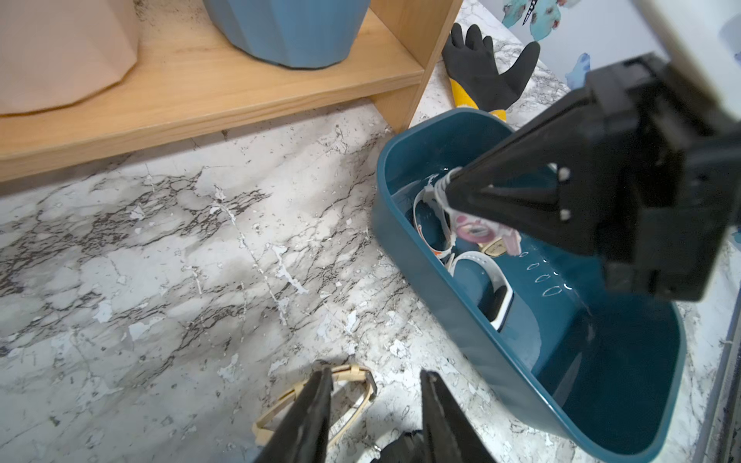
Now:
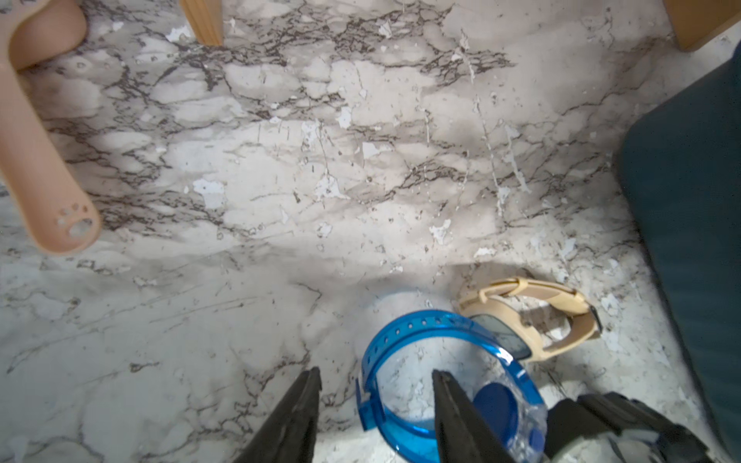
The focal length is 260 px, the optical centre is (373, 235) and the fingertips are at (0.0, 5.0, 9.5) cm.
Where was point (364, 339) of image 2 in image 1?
out of view
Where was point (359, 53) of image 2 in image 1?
[111, 245]
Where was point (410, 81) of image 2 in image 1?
[171, 248]
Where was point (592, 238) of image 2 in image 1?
[369, 302]
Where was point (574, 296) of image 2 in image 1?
[351, 370]
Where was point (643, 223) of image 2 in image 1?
[404, 272]
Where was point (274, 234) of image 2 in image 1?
out of view
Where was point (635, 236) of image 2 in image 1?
[402, 283]
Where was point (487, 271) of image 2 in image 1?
[283, 382]
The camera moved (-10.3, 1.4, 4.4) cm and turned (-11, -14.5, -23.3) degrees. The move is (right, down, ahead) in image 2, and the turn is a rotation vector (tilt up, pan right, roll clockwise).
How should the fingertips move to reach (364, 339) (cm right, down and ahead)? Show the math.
Same point in image 1: out of view, so can't triangulate
Depth by eye ~ 13.3 cm
Right of the camera ~ -0.5 cm
Down from the camera ~ 5.0 cm
Offset = (right, down, depth) - fingertips = (-0.5, 5.0, 13.3) - (0.0, 5.0, 9.5) = (-0.5, 0.0, 3.8) cm
Between the fingers? no
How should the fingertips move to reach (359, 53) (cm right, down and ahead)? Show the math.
Same point in image 1: (111, 245)
Lens distortion: small
Without the rotation = (111, 245) rotated by (11, 14.5, 23.3) degrees = (233, 120)
Parallax in x = 233 - 359 = -126 px
Pixels from centre = 233 - 373 = -140 px
Depth = (focal length * move right - pixels from centre * move ahead) / parallax = (260 * (-10.3) - (-140) * 4.4) / (-126) = (-2678 - (-616)) / (-126) = -2062 / (-126) = 16.4 cm
Right of the camera ~ -0.9 cm
Down from the camera ~ -10.8 cm
Offset = (right, down, depth) - fingertips = (-0.9, -10.8, 16.4) - (0.0, 5.0, 9.5) = (-0.9, -15.8, 6.9) cm
Between the fingers? no
